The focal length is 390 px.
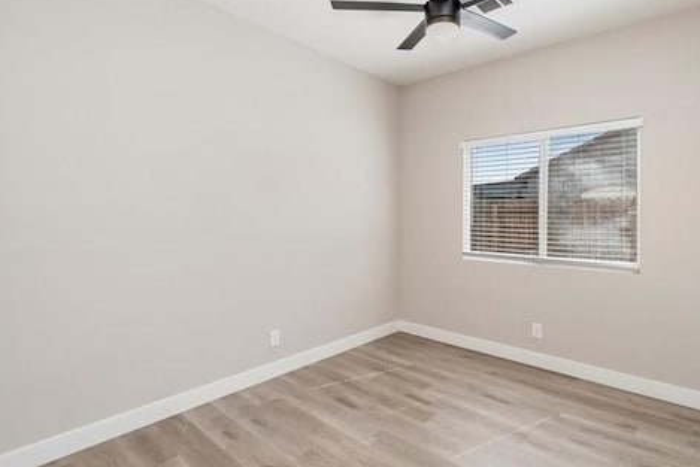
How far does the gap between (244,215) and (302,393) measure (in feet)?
4.54

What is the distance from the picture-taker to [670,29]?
96.3 inches

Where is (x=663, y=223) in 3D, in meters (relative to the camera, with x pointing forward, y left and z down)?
(2.55, -2.23, -0.07)

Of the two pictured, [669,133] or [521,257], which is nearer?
[669,133]

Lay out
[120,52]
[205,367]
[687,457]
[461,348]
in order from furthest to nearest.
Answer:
1. [461,348]
2. [205,367]
3. [120,52]
4. [687,457]

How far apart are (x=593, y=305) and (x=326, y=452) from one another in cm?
224

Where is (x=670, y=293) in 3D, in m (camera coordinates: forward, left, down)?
(2.55, -2.26, 0.42)

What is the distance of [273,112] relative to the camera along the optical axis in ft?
10.5

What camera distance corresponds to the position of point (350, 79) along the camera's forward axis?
12.4 feet

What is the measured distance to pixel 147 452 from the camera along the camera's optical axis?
236cm

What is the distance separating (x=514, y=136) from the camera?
3.37 meters

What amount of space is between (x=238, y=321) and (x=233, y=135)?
4.55 feet

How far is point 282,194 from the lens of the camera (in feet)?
10.8

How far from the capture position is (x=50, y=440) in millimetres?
2325

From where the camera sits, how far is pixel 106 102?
242 centimetres

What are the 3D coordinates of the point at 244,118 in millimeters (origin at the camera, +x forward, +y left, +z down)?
(3021, 782, -875)

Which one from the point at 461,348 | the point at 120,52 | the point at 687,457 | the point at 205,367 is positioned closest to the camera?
the point at 687,457

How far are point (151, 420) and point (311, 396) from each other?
994 millimetres

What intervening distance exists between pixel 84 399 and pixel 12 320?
58 cm

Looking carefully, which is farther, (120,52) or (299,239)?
(299,239)

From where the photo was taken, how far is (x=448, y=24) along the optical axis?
1.94 m

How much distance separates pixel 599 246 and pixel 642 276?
14.3 inches

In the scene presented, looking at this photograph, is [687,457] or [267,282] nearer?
[687,457]
